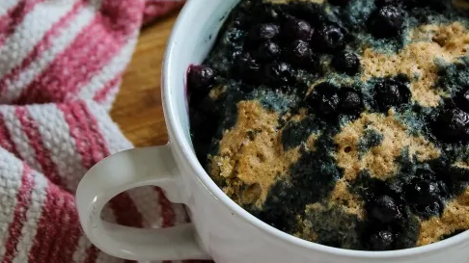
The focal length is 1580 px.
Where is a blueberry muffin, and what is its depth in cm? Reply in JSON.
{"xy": [365, 109], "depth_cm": 45.6}
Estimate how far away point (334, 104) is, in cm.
45.4
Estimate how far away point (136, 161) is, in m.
0.455
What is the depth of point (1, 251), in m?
0.499
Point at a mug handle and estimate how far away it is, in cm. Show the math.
Location: (128, 179)
Edge pixels: (103, 160), (168, 258)
Apparent size = sqrt((168 - 103)^2 + (258 - 160)^2) = 118 px
True size ≈ 3.4 cm
Depth = focal length * true size / apparent size = 1580 * 3.4 / 118 = 45.5 cm
